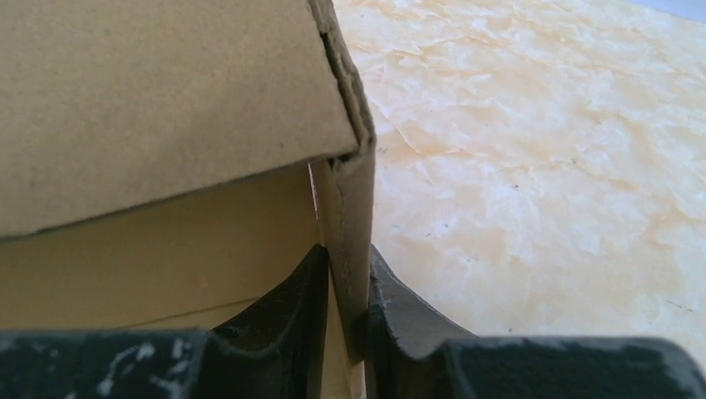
The photo places the surface at column 101, row 305 at a depth of 0.203 m.
The real-world distance between the surface at column 518, row 222 and the surface at column 441, row 50 is approximately 0.158 m.
The range from the camera to the surface at column 34, row 276 is 0.206 m.
